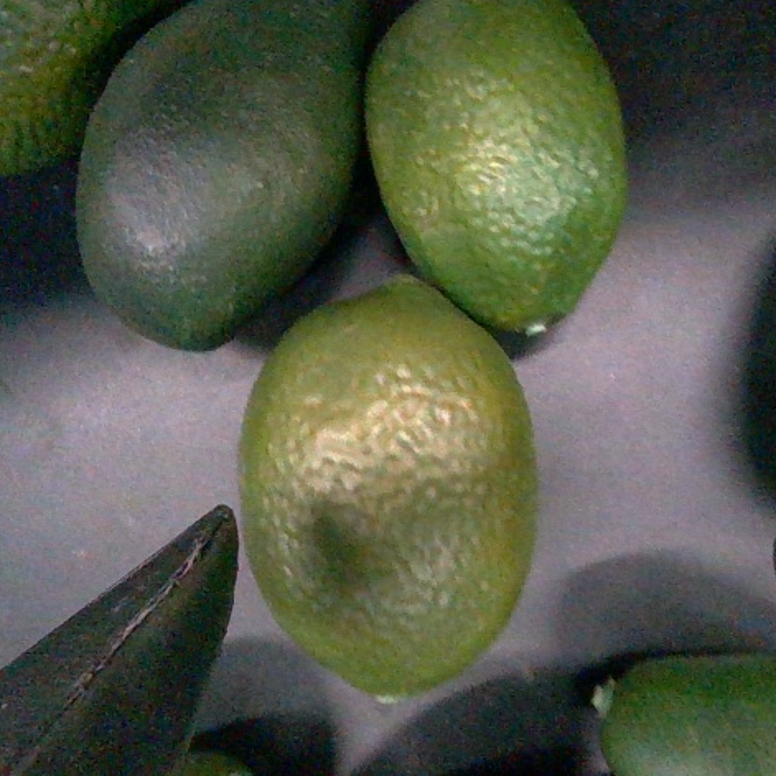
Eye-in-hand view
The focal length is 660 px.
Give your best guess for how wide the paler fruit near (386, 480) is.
about 6.2 centimeters
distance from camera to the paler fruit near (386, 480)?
about 12.5 centimeters
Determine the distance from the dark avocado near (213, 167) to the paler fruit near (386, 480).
about 7.2 centimeters
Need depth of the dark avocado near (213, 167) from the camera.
about 13.2 centimeters
